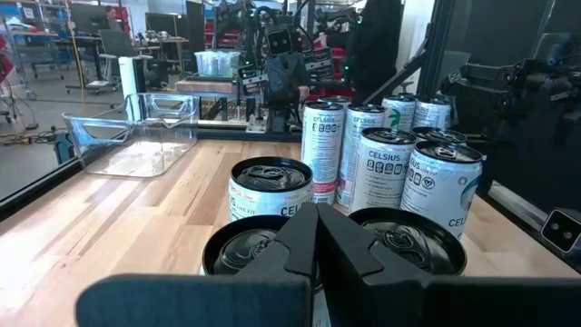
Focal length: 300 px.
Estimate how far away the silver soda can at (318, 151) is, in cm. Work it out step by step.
True size ≈ 5.4 cm
Edges: (302, 150), (340, 154)
Apparent size = √((340 - 302)² + (154 - 150)²) = 38 px
Depth = focal length · true size / apparent size = 300 · 5.4 / 38 = 42.6 cm
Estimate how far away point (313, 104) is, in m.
0.416
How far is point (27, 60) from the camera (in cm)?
418.3
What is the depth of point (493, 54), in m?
2.043
